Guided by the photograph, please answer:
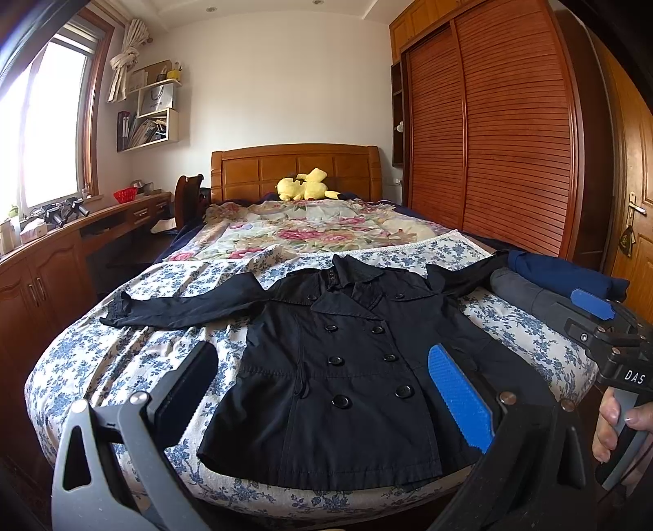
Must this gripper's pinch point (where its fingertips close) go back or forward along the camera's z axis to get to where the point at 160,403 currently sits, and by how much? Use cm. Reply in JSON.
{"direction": "back", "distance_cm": 6.7}

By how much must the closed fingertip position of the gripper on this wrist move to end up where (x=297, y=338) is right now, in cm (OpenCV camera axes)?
(-5.1, 9.1, 33.1)

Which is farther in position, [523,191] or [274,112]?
[274,112]

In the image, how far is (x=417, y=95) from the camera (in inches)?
56.28

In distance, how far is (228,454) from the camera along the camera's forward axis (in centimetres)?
21.0

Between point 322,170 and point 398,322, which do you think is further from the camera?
point 322,170

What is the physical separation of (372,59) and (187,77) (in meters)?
1.709

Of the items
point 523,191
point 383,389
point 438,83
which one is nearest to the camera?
point 383,389

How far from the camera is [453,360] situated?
0.087 m

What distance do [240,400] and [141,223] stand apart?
5.526 ft

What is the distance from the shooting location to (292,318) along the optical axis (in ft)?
1.693

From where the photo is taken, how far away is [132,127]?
1384 millimetres

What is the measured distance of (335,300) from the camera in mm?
596

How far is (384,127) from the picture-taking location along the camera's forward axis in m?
2.006

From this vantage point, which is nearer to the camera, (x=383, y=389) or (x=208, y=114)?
(x=383, y=389)

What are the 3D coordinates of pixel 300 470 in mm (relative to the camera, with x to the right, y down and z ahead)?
(-27, 219, 212)

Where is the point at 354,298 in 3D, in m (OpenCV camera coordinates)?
(0.073, 0.067, 0.607)

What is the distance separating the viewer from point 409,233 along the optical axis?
1.121 metres

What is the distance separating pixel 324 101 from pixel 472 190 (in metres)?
1.509

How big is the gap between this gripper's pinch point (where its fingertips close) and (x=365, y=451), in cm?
20.4

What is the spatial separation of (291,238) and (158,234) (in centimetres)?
102.4

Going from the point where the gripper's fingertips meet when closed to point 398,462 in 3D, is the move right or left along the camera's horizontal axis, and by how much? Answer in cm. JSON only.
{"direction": "right", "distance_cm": 8.3}

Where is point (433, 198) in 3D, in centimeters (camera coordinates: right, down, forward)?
(72.4, -48.5, 150.3)

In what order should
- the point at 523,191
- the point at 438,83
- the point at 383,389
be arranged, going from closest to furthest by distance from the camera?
the point at 383,389, the point at 523,191, the point at 438,83

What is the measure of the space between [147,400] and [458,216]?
1.503m

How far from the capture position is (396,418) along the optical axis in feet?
0.888

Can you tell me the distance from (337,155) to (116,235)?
1793 millimetres
